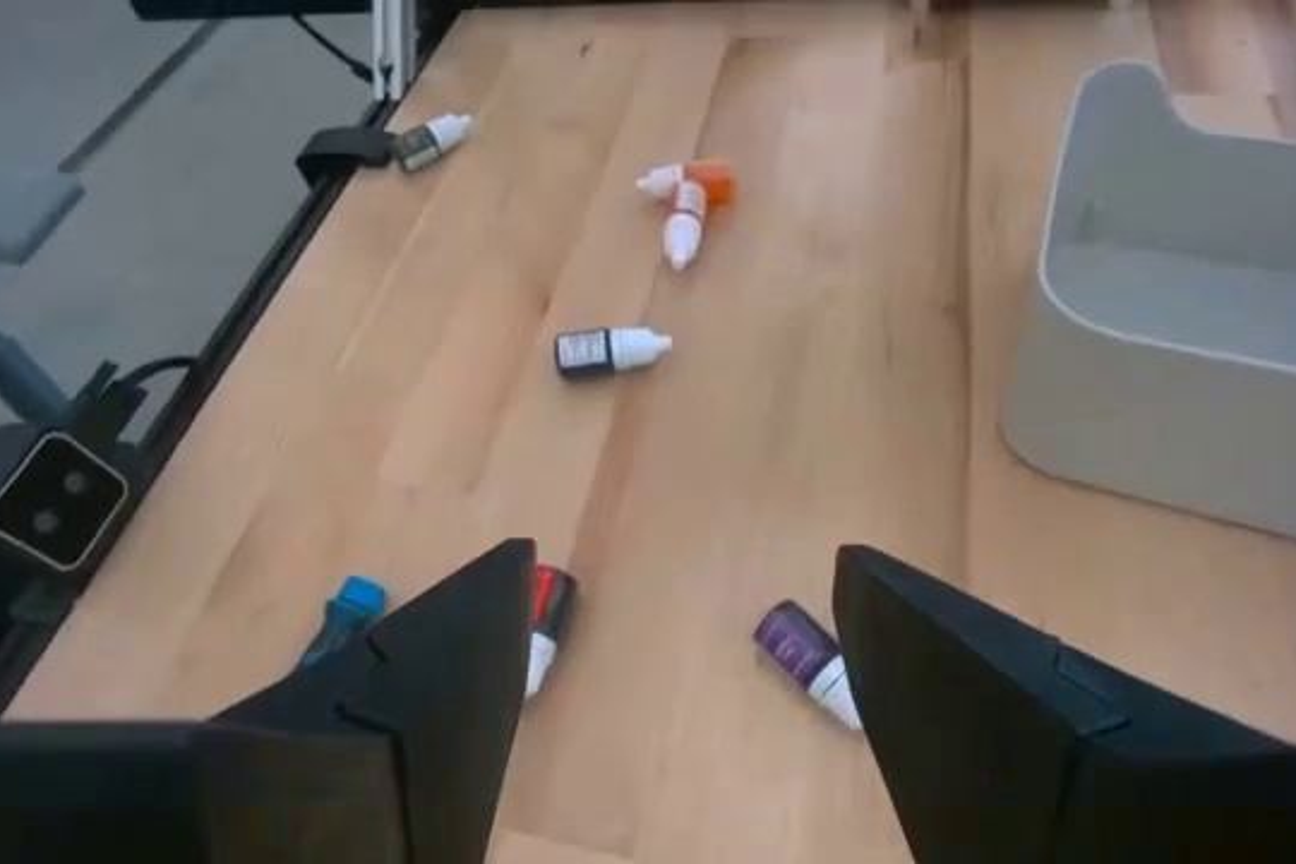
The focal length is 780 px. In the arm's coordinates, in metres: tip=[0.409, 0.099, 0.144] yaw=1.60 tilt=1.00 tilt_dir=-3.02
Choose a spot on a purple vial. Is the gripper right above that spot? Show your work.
Purple vial: at (810, 654)
Going straight down, the gripper lands at: (742, 804)
Error right in the image ≈ 0.024 m
Error up in the image ≈ 0.038 m
Image right, in the arm's axes = (cos(yaw), sin(yaw)) = (cos(1.60), sin(1.60)) = (-0.029, 1.000)
Image up, in the arm's axes = (-sin(yaw), cos(yaw)) = (-1.000, -0.029)
Move = error right × image right + error up × image up = 0.024 × (-0.029, 1.000) + 0.038 × (-1.000, -0.029) = (-0.039, 0.023) m
Target = tip + move = (0.409, 0.099) + (-0.039, 0.023) = (0.370, 0.122) m
Length of the move = √((-0.039)² + 0.023²) = 0.045 m
Lined up (within 0.02 m)? 0.045 ≥ 0.02, so no
